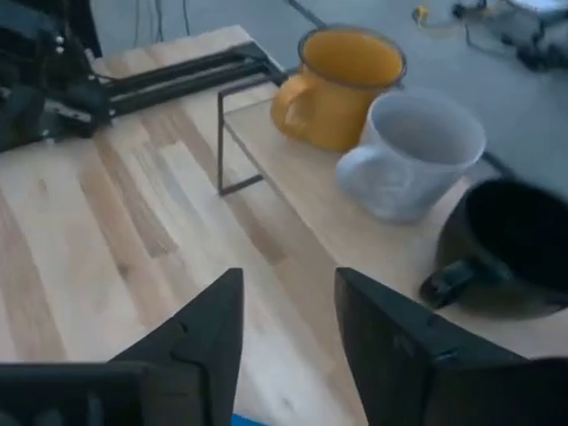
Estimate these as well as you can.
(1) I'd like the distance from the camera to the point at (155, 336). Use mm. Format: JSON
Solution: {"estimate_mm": 65}
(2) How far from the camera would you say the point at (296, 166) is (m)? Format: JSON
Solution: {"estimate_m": 0.423}
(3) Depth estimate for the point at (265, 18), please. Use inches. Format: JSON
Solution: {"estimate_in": 100.0}
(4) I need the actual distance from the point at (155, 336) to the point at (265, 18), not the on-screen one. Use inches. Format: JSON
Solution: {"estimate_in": 110.5}
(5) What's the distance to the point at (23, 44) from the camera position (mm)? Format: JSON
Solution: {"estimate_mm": 364}
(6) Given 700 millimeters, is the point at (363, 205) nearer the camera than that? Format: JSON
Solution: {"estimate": true}
